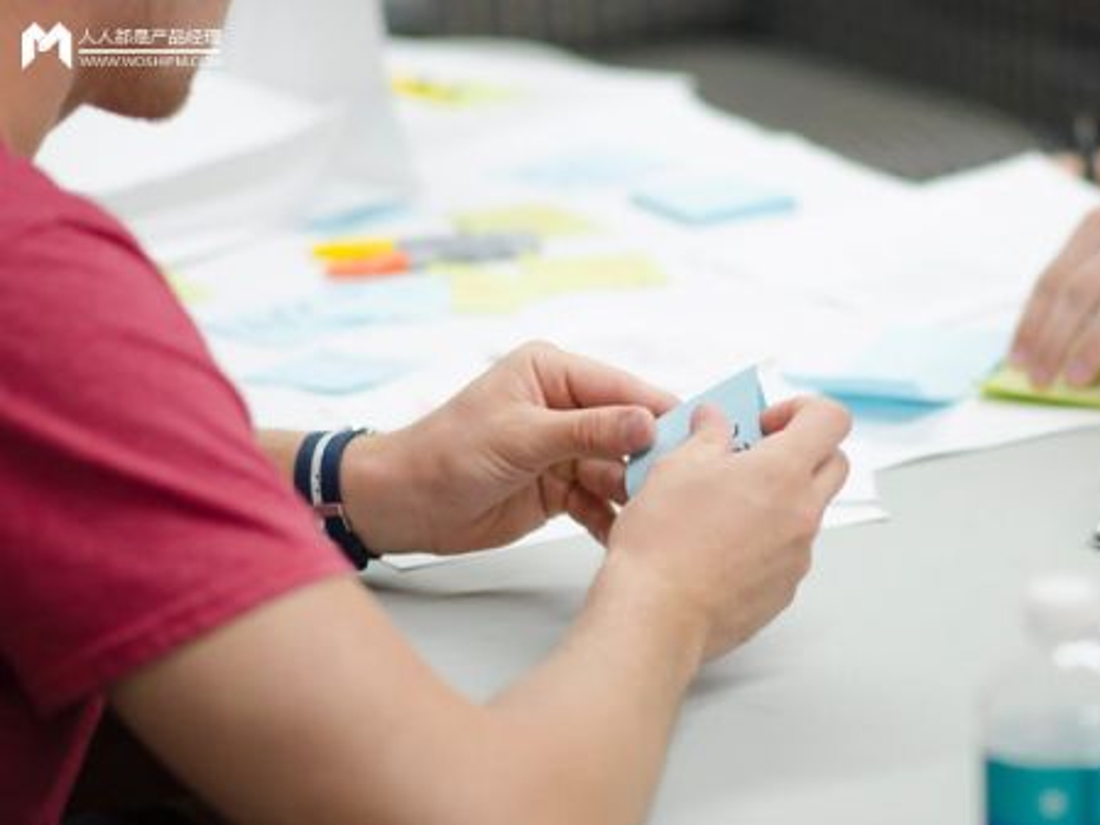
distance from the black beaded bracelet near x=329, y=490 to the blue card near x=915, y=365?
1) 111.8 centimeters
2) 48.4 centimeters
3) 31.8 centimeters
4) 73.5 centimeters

3)

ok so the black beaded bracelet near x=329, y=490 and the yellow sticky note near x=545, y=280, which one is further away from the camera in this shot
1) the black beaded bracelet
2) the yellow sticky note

2)

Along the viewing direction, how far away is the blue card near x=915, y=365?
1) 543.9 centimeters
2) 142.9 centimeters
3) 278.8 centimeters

2)

